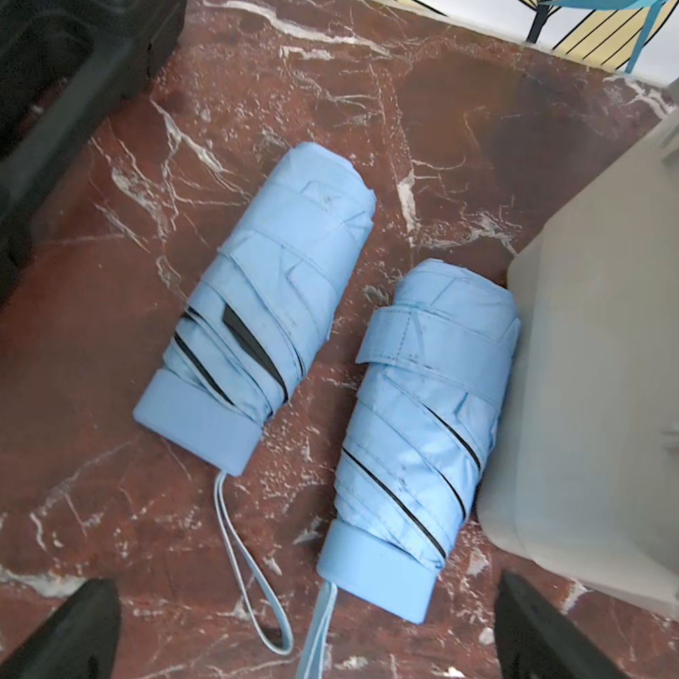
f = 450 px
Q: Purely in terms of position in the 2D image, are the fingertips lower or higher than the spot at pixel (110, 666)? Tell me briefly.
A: In the 2D image, the fingertips appear higher than the spot at pixel (110, 666).
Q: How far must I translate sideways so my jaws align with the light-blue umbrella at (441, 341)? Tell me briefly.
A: About 2.7in to the right, I think.
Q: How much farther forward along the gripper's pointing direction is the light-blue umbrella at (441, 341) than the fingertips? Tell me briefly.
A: Around 5.4in to go.
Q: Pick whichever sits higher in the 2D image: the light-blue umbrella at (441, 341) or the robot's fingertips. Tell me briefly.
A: In the 2D image, the light-blue umbrella at (441, 341) appears higher than the robot's fingertips.
